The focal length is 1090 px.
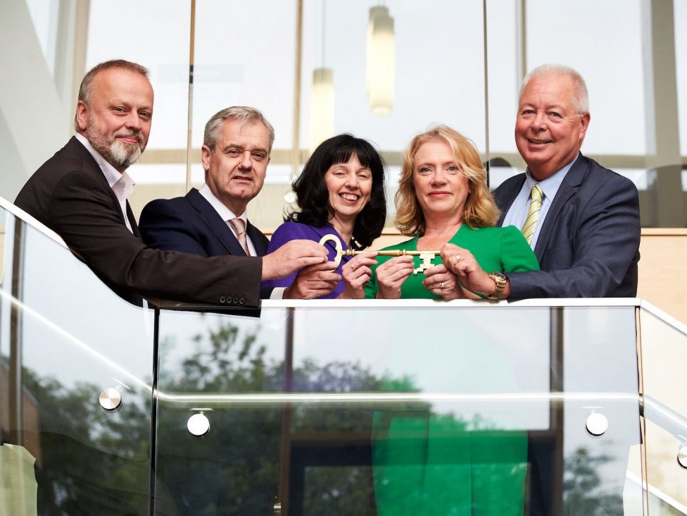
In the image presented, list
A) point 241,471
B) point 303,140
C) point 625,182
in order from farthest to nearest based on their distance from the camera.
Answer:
point 303,140 > point 625,182 > point 241,471

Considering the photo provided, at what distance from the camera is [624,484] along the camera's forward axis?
3047 mm

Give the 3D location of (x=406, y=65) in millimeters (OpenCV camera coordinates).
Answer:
(391, -1194, 6790)

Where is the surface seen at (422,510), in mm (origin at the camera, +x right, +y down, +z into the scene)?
(220, 698, 3038)

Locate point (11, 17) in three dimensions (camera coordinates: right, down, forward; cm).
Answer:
(-212, -153, 698)

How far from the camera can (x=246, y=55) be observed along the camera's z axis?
6.88 metres

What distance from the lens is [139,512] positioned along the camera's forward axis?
3.01m

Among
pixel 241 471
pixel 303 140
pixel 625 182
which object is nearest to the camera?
pixel 241 471

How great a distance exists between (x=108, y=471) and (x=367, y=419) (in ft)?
2.39

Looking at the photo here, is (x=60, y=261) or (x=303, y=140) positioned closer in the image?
(x=60, y=261)

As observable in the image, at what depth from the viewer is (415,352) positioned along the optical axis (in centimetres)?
312

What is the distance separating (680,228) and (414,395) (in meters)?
3.82

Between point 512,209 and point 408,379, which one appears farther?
point 512,209

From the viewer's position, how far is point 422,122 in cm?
671

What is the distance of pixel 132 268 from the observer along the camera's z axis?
308cm

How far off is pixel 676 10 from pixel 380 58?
187 cm

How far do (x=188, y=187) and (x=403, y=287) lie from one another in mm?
3422

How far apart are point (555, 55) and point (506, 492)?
4.28 meters

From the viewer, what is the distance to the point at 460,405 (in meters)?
3.09

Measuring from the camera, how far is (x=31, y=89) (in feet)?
22.5

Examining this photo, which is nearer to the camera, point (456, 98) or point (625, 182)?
point (625, 182)

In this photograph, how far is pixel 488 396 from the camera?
122 inches

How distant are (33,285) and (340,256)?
88 centimetres
